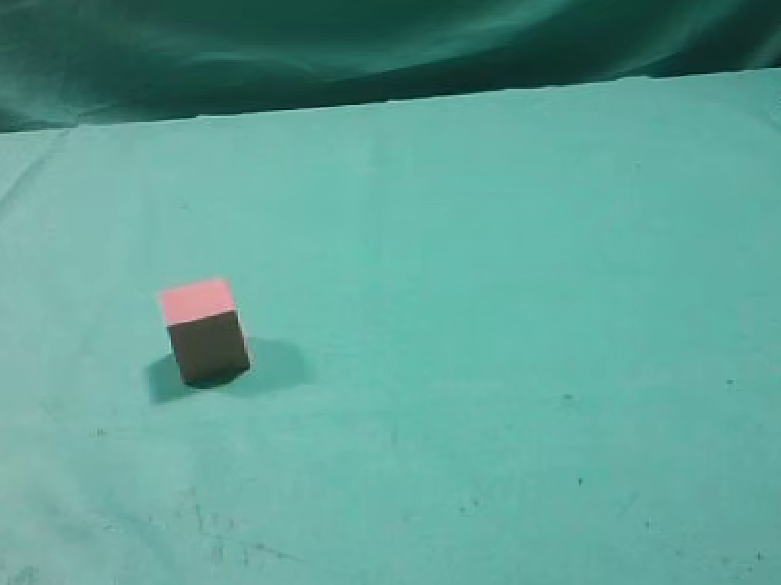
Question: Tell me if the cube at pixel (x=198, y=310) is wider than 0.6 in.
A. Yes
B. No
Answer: A.

